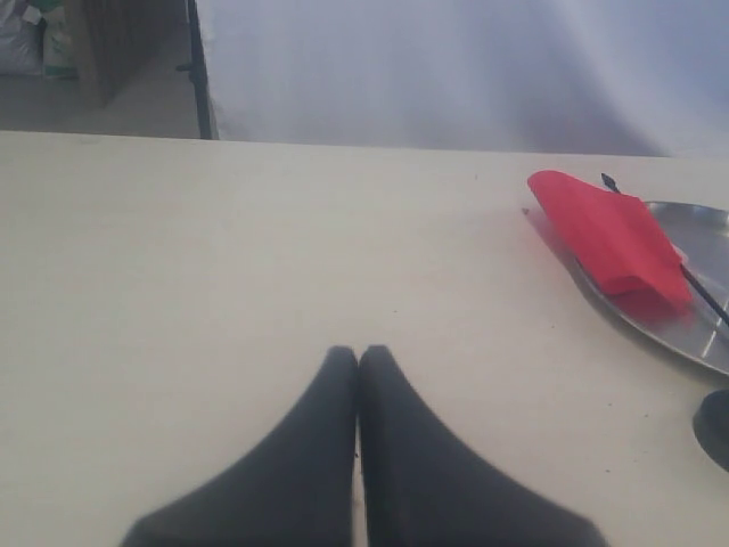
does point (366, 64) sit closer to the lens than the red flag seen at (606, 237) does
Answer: no
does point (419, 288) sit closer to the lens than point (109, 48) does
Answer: yes
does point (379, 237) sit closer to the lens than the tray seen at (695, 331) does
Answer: no
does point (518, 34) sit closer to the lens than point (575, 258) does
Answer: no
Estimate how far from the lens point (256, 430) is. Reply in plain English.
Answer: The distance between the lens and point (256, 430) is 32.5 cm.
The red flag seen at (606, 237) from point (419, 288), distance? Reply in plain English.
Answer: The real-world distance between the red flag seen at (606, 237) and point (419, 288) is approximately 15.5 cm.
